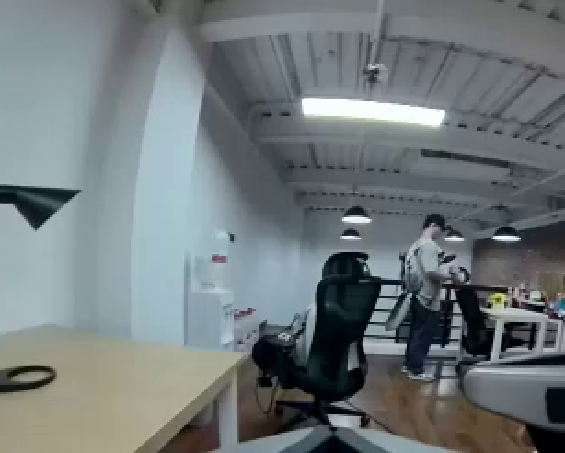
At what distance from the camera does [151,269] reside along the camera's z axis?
1498 millimetres

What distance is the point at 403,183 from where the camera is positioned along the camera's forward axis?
4409 mm

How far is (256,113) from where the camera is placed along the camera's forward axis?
3.591 meters

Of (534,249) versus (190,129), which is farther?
(534,249)

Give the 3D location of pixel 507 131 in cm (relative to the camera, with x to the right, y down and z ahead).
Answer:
(274.7, -136.6, 287.8)

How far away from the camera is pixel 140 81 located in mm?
1518

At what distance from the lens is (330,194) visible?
4864 mm

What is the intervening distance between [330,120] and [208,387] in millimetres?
3466

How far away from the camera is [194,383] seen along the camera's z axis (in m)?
0.582

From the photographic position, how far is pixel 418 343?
2.353 metres

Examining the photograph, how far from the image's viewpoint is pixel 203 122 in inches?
99.33

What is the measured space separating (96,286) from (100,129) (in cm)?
82.3

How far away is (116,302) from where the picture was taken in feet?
4.323

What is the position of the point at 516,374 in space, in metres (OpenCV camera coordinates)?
(0.116, 0.069, 0.094)

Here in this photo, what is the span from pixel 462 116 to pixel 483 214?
242.1cm

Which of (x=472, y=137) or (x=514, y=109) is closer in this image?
(x=514, y=109)

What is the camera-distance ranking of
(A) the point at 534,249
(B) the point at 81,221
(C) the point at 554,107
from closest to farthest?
(B) the point at 81,221, (C) the point at 554,107, (A) the point at 534,249

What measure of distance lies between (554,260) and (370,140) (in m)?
3.722

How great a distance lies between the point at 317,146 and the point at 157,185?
3.067 metres

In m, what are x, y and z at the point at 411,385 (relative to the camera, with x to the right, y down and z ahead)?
(1.232, 1.517, 2.188)

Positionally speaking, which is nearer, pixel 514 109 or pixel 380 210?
pixel 514 109

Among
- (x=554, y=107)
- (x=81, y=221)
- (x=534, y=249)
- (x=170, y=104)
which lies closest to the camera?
(x=81, y=221)

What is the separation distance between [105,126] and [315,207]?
3.854 meters
